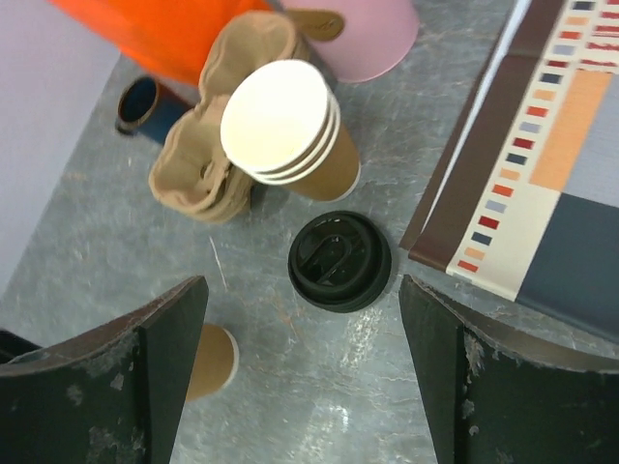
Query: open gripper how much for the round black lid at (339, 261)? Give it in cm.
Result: 8.6
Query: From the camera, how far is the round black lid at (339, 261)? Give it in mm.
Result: 314
